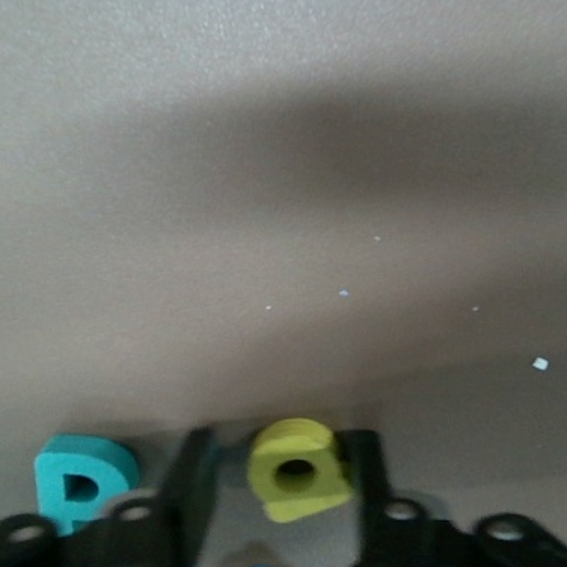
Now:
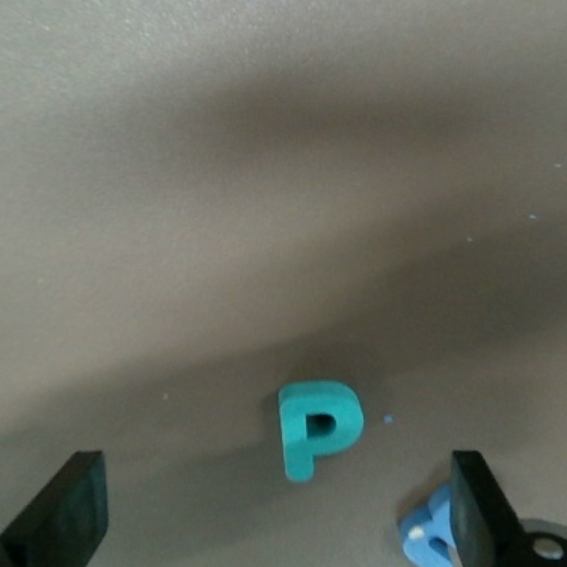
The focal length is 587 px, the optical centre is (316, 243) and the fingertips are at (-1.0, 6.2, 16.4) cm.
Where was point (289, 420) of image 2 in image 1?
[44, 475]
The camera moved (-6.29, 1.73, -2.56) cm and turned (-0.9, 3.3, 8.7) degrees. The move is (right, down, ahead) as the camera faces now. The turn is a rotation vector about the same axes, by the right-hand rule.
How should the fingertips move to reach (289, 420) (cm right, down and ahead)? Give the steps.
In image 1: (44, 475)
Lens distortion: small
With the camera's turn undone = (44, 475) rotated by (0.9, -3.3, -8.7) degrees = (43, 512)
Disparity in x = 43 - 289 = -246 px
Pixels from centre = 43 - 316 = -273 px
Depth = (focal length * move right - pixels from centre * move ahead) / disparity = (587 * (-6.29) - (-273) * (-2.56)) / (-246) = (-3692.23 - 698.88) / (-246) = -4391.11 / (-246) = 17.9 cm
Right of the camera = (x - centre x) * depth / focal length = (289 - 316) * 17.9 / 587 = -0.8 cm
Down from the camera = (y - centre y) * depth / focal length = (420 - 243) * 17.9 / 587 = 5.4 cm
Offset = (right, down, depth) - fingertips = (-0.8, 5.4, 17.9) - (-1.0, 6.2, 16.4) = (0.2, -0.8, 1.5) cm
Between the fingers? maybe
